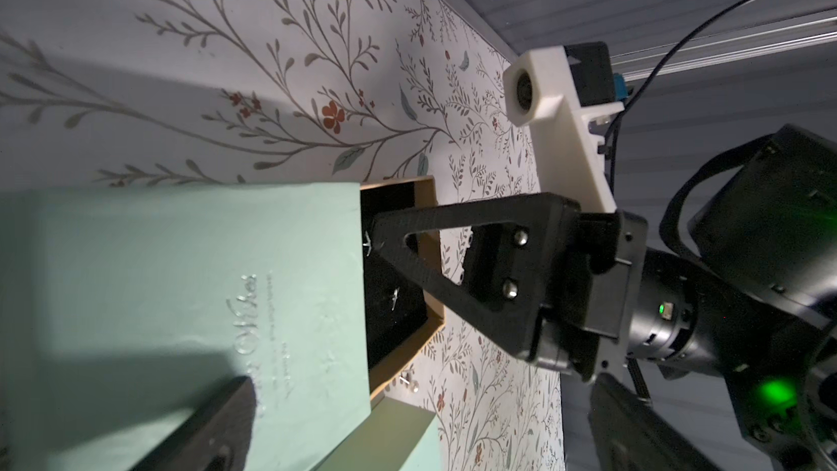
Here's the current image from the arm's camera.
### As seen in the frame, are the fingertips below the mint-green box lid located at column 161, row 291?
Yes.

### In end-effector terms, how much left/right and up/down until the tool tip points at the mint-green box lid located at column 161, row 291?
Left: 6.1 cm and up: 3.3 cm.

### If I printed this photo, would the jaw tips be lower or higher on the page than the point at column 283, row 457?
Higher.

